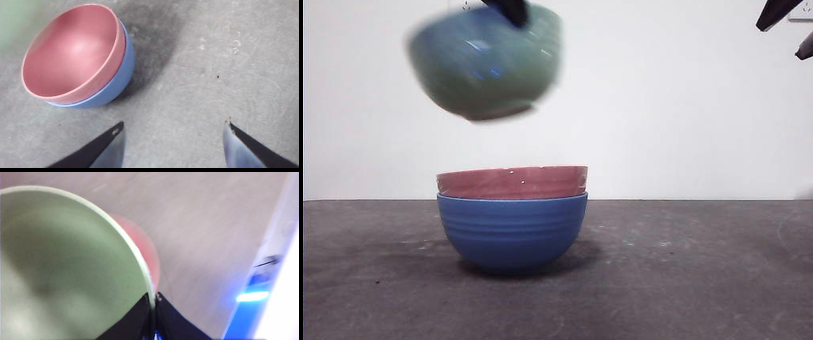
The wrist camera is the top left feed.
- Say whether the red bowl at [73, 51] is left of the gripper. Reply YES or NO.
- YES
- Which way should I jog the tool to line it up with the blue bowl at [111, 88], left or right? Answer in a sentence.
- To bring the tool in line with the blue bowl at [111, 88], nudge it left.
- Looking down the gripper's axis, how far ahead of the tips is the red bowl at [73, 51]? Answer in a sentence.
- Along the gripper's pointing direction, the red bowl at [73, 51] lies ahead of the fingertips by 28.1 centimeters.
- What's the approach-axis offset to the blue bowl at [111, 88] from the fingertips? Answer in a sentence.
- In the pointing direction, the distance still to close between the jaws and the blue bowl at [111, 88] is 17.9 centimeters.
